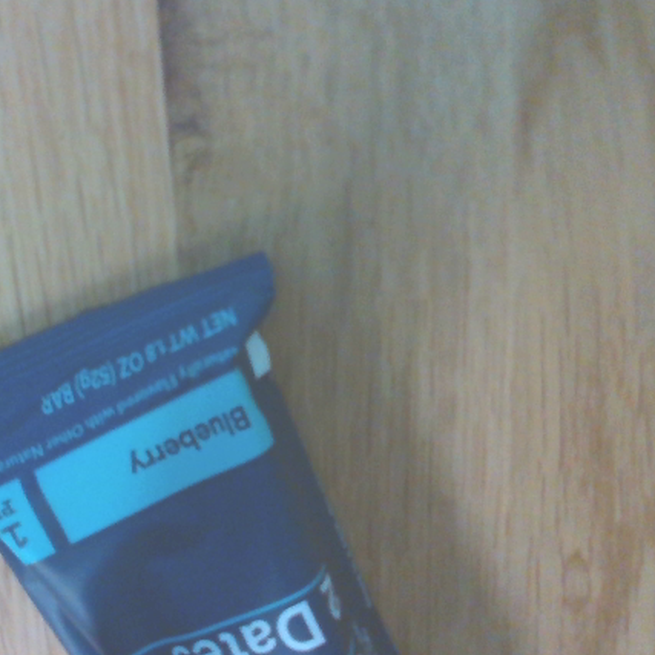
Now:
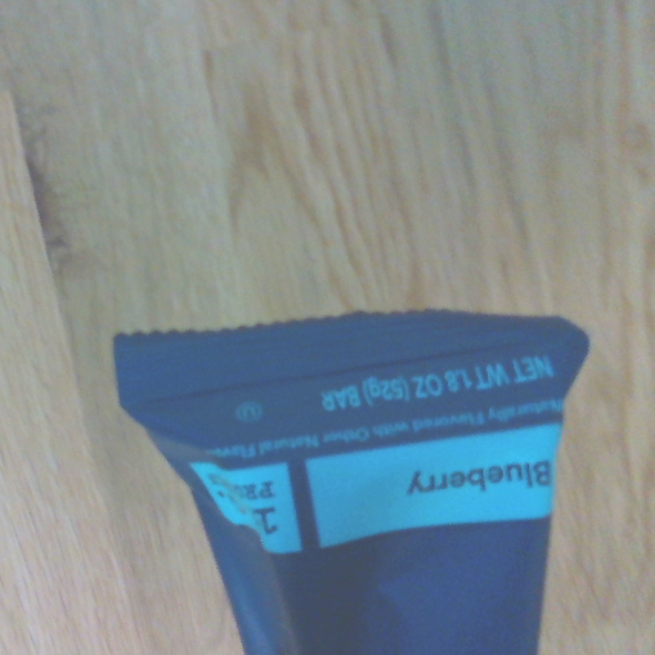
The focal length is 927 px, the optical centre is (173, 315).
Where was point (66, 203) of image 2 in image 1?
[218, 56]
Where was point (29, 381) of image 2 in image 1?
hidden
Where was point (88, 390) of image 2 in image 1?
hidden
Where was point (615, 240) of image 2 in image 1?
out of view
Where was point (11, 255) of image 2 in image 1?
[107, 137]
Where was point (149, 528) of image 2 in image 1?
hidden
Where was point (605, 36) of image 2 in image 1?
out of view
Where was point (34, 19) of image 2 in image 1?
out of view
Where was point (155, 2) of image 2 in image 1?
out of view
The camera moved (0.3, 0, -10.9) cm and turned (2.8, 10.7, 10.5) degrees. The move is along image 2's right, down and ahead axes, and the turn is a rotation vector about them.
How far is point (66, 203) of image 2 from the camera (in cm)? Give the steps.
Match in image 1: (218, 56)
Lens distortion: small
Without the rotation = (218, 56) rotated by (-2.8, -10.7, -10.5) degrees = (1, 113)
Parallax in y = 113 - 203 = -90 px
Pixels from centre = 113 - 315 = -202 px
Depth = (focal length * move down - pixels from centre * move ahead) / parallax = (927 * 0 - (-202) * (-10.9)) / (-90) = (0 - 2201.8) / (-90) = -2201.8 / (-90) = 24.5 cm
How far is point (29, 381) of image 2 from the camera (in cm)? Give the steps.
Match in image 1: hidden, so can't triangulate
Depth by eye ~ 24.9 cm
